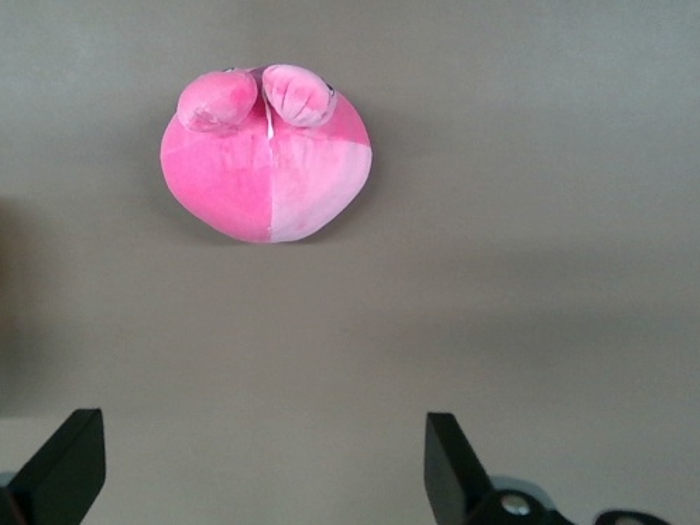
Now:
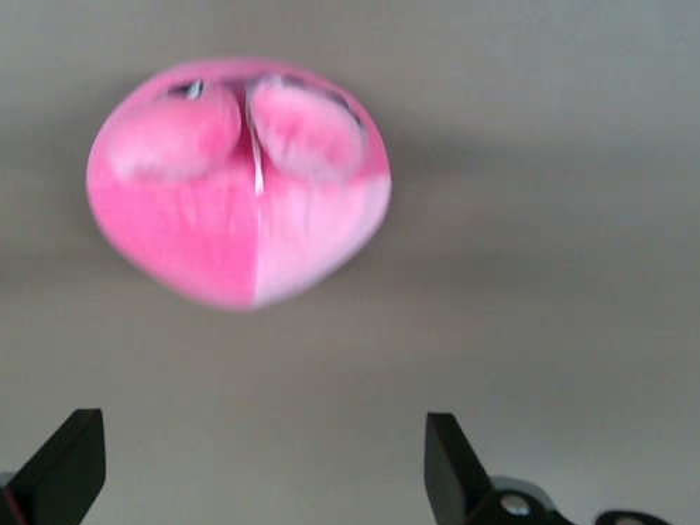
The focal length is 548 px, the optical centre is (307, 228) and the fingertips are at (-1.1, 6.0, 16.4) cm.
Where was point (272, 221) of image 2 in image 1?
[280, 156]
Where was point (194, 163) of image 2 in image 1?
[228, 110]
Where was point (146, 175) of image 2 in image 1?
[199, 120]
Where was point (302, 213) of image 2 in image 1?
[301, 155]
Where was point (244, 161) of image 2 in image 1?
[261, 120]
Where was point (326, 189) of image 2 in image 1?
[316, 140]
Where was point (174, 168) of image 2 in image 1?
[216, 114]
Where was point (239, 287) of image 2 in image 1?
[260, 211]
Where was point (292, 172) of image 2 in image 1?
[289, 118]
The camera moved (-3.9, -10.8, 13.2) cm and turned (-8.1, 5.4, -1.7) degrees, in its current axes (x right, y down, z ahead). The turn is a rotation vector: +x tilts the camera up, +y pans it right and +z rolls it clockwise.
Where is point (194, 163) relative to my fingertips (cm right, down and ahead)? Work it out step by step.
Same point in image 1: (228, 110)
Lens distortion: small
Without the rotation = (228, 110) rotated by (8.1, -5.4, 1.7) degrees = (175, 19)
Parallax in y = 19 - 163 = -144 px
Pixels from centre = 19 - 228 = -209 px
Depth = (focal length × move down - pixels from centre × move ahead) / parallax = (548 × (-10.8) - (-209) × 13.2) / (-144) = (-5918.4 - (-2758.8)) / (-144) = -3159.6 / (-144) = 21.9 cm
Right of the camera = (x - centre x) × depth / focal length = (194 - 307) × 21.9 / 548 = -4.5 cm
Down from the camera = (y - centre y) × depth / focal length = (163 - 228) × 21.9 / 548 = -2.6 cm
From the fingertips = (right, down, depth) - fingertips = (-4.5, -2.6, 21.9) - (-1.1, 6.0, 16.4) = (-3.4, -8.6, 5.5) cm
Between the fingers? no
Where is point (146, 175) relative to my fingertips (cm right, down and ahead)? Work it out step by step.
Same point in image 1: (199, 120)
Lens distortion: small
Without the rotation = (199, 120) rotated by (8.1, -5.4, 1.7) degrees = (143, 29)
Parallax in y = 29 - 175 = -146 px
Pixels from centre = 29 - 228 = -199 px
Depth = (focal length × move down - pixels from centre × move ahead) / parallax = (548 × (-10.8) - (-199) × 13.2) / (-146) = (-5918.4 - (-2626.8)) / (-146) = -3291.6 / (-146) = 22.5 cm
Right of the camera = (x - centre x) × depth / focal length = (146 - 307) × 22.5 / 548 = -6.6 cm
Down from the camera = (y - centre y) × depth / focal length = (175 - 228) × 22.5 / 548 = -2.2 cm
From the fingertips = (right, down, depth) - fingertips = (-6.6, -2.2, 22.5) - (-1.1, 6.0, 16.4) = (-5.5, -8.2, 6.1) cm
Between the fingers? no
